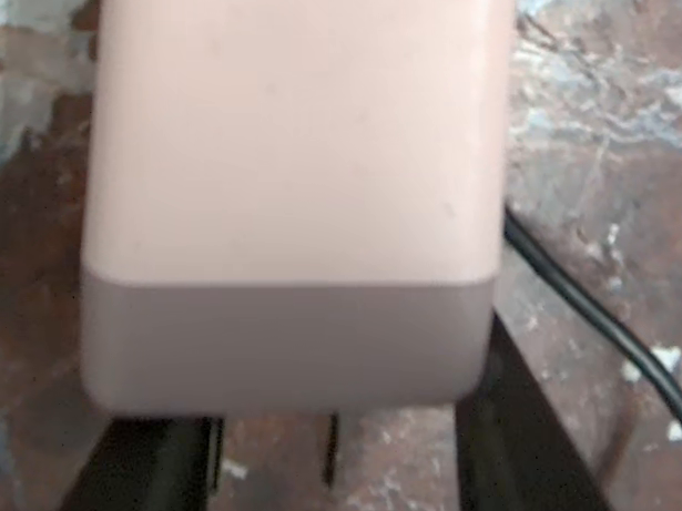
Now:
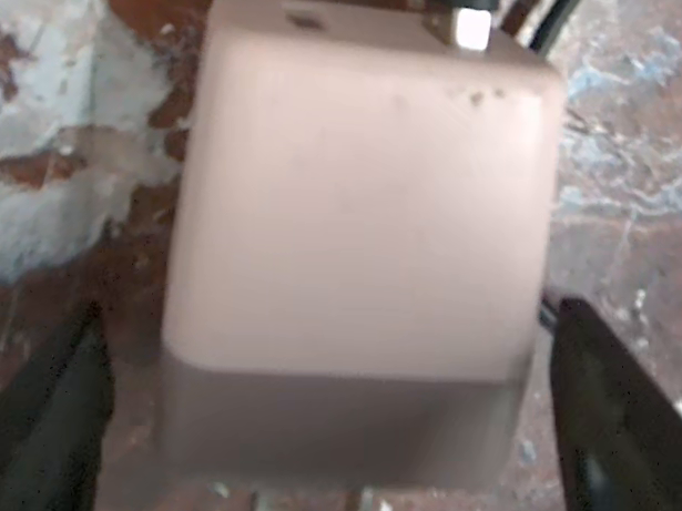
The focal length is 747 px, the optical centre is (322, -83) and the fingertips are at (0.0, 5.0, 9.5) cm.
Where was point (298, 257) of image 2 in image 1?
[224, 142]
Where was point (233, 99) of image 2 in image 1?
out of view
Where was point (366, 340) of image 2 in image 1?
[301, 237]
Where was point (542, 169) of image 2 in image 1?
[494, 47]
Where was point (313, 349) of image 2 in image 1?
[243, 246]
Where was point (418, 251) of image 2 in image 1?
[354, 139]
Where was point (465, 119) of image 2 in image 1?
out of view
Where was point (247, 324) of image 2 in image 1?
[168, 230]
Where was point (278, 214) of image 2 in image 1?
[194, 102]
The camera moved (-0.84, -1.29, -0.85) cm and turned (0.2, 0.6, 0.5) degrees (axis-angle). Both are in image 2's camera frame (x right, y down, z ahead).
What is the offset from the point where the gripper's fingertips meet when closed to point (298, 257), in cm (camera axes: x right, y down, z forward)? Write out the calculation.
Same point in image 1: (224, 142)
Lens distortion: small
Corrected for the turn = (224, 142) rotated by (-0.2, -0.6, -0.5) degrees = (218, 146)
Shift in y = 146 - 257 = -111 px
Pixels from centre = 146 - (-83) = 229 px
Depth = (focal length * move down - pixels from centre * move ahead) / shift = (747 * (-1.29) - 229 * (-0.85)) / (-111) = (-963.63 - (-194.65)) / (-111) = -768.98 / (-111) = 6.9 cm
Right of the camera: about -0.2 cm
Down from the camera: about 3.0 cm
From the fingertips = (right, down, depth) - fingertips = (-0.2, 3.0, 6.9) - (0.0, 5.0, 9.5) = (-0.2, -2.0, -2.6) cm
Between the fingers? no
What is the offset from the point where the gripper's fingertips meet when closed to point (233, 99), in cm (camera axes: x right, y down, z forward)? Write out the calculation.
Same point in image 1: out of view, so can't triangulate
Depth: about 7.6 cm
Right of the camera = (x - centre x) * depth / focal length = (233 - 322) * 7.6 / 747 = -0.9 cm
Down from the camera = (y - centre y) * depth / focal length = (99 - (-83)) * 7.6 / 747 = 1.9 cm
From the fingertips = (right, down, depth) - fingertips = (-0.9, 1.9, 7.6) - (0.0, 5.0, 9.5) = (-0.9, -3.1, -1.9) cm
Between the fingers? no
